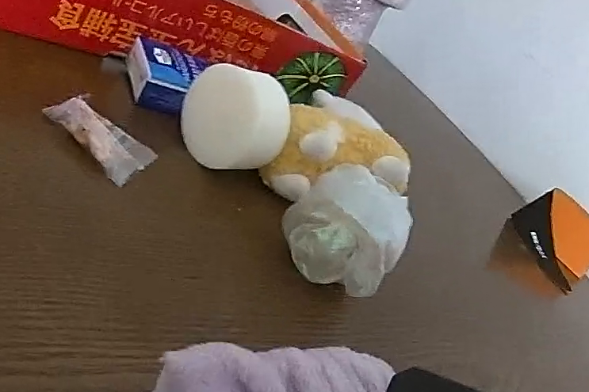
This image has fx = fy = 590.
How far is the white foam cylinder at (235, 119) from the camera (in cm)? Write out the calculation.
Real span ≈ 5.9 cm
Edges: (235, 65), (235, 169)
Apparent span = 169 − 65 = 104 px
Depth = focal length × real span / apparent span = 590 × 5.9 / 104 = 33.5 cm
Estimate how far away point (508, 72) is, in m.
0.759
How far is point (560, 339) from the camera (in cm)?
44.1
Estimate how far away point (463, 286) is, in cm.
40.8
